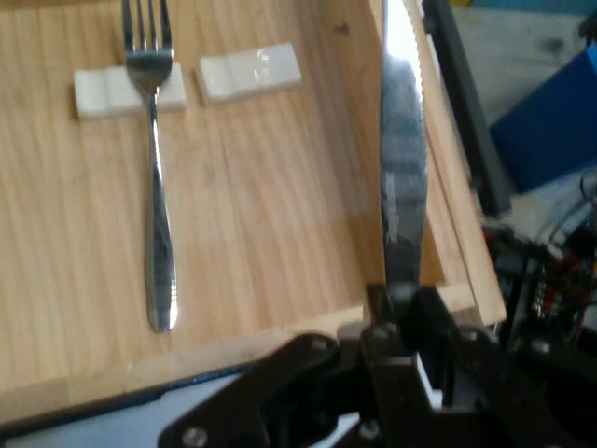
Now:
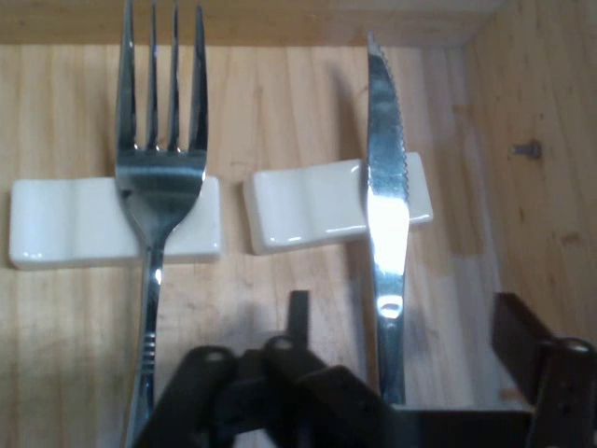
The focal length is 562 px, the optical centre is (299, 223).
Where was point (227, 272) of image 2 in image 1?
[191, 116]
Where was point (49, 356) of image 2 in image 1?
[103, 162]
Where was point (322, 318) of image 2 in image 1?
[247, 137]
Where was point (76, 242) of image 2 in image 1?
[109, 100]
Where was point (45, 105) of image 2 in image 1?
[81, 35]
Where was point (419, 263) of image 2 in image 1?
[299, 105]
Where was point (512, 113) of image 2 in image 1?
[337, 13]
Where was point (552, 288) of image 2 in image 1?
[362, 102]
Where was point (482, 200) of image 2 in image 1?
[332, 68]
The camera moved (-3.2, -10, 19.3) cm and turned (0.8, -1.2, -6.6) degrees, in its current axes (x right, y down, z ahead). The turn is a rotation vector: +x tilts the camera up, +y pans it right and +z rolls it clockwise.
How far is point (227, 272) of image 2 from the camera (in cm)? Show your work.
Same point in image 1: (191, 116)
Lens distortion: small
With the camera's turn undone = (191, 116) rotated by (-0.8, 1.2, 6.6) degrees = (216, 114)
Parallax in y = 114 - 272 = -158 px
Pixels from centre = 114 - 223 = -109 px
Depth = (focal length * move down - pixels from centre * move ahead) / parallax = (562 * (-10) - (-109) * 19.3) / (-158) = (-5620 - (-2103.7)) / (-158) = -3516.3 / (-158) = 22.3 cm
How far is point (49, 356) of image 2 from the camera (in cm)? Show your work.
Same point in image 1: (103, 162)
Lens distortion: small
With the camera's turn undone = (103, 162) rotated by (-0.8, 1.2, 6.6) degrees = (124, 149)
Parallax in y = 149 - 356 = -207 px
Pixels from centre = 149 - 223 = -74 px
Depth = (focal length * move down - pixels from centre * move ahead) / parallax = (562 * (-10) - (-74) * 19.3) / (-207) = (-5620 - (-1428.2)) / (-207) = -4191.8 / (-207) = 20.3 cm
